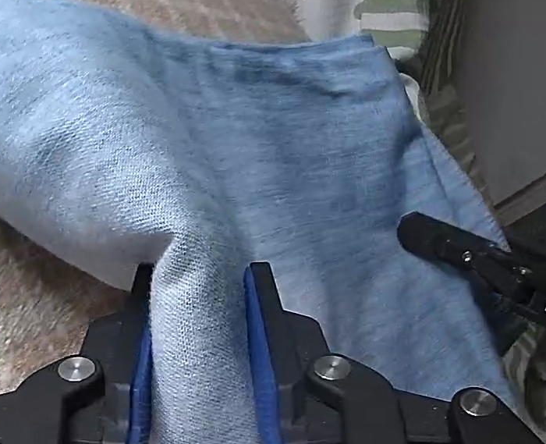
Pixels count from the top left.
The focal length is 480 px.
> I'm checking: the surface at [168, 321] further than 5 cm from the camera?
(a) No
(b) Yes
b
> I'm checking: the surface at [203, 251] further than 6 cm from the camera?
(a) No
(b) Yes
b
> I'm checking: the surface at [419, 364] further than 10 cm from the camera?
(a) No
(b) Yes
b
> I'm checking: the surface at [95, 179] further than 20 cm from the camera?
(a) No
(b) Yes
a
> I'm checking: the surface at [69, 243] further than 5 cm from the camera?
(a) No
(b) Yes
b
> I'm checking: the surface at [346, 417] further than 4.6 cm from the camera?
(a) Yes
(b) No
a
